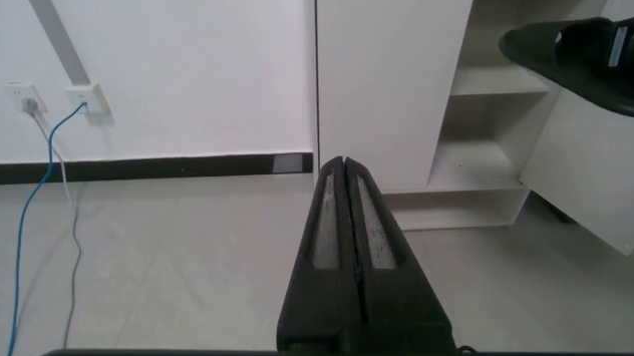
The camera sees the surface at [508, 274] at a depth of 0.617 m.
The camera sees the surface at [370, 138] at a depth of 0.537 m.
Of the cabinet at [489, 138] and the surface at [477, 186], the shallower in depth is the surface at [477, 186].
